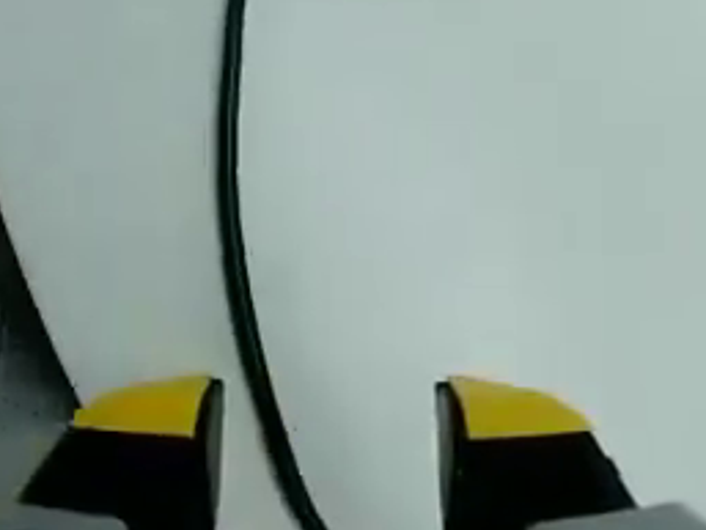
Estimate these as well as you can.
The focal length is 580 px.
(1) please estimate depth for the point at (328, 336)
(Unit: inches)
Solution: 6.8
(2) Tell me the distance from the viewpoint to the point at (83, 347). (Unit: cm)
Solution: 16.0
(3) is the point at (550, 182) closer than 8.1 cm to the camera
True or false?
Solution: False
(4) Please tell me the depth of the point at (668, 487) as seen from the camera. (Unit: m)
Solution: 0.184
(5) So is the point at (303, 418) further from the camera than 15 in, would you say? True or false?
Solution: False
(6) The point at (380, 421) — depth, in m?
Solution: 0.172
